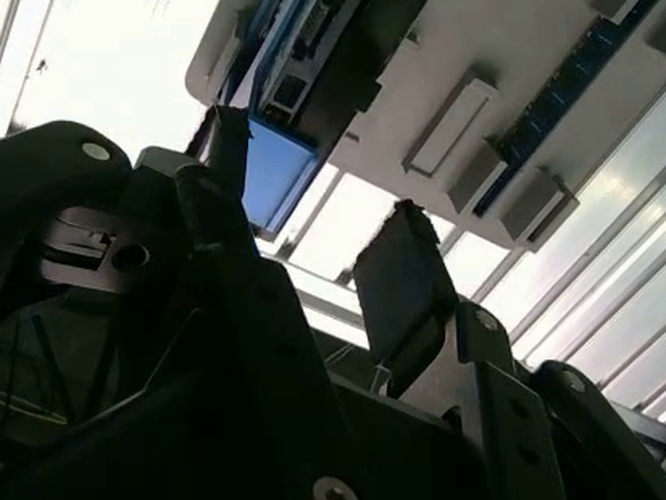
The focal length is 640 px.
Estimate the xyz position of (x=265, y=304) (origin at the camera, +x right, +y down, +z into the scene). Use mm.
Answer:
(-9, 7, 85)

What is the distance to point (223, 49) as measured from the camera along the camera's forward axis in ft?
0.96

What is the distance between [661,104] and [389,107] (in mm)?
141

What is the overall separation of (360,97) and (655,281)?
1.016 feet

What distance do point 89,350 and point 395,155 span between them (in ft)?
3.96

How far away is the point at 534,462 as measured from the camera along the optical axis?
0.289 ft

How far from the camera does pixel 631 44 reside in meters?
0.31

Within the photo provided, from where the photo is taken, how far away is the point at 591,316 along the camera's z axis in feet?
1.35

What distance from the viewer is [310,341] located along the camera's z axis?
0.273 feet

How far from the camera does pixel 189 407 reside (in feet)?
0.25

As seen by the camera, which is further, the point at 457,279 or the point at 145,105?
the point at 457,279

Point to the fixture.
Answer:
(547,20)

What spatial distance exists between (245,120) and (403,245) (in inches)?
1.76

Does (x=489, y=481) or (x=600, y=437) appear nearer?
(x=489, y=481)

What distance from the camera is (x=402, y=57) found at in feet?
0.97

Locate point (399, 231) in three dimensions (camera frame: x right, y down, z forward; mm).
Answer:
(15, -4, 149)

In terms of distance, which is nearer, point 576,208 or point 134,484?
point 134,484

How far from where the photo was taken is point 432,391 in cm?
11.2
